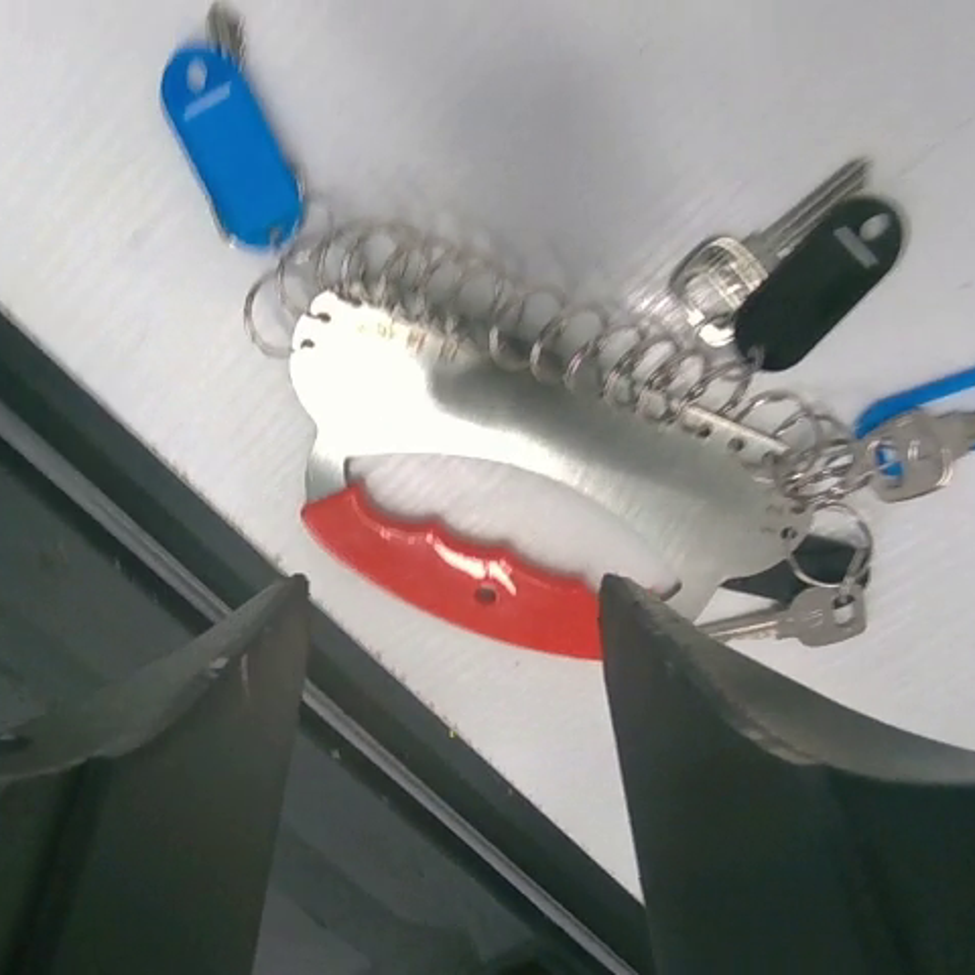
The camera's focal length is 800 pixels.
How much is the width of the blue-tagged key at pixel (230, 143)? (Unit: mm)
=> 22 millimetres.
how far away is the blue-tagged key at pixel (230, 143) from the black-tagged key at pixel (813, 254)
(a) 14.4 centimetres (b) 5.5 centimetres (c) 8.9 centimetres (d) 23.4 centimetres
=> a
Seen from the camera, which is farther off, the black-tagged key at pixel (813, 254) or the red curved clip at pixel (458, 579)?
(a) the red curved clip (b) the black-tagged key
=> a
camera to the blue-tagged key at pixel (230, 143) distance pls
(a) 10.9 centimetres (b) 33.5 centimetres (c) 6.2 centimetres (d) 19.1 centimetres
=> d
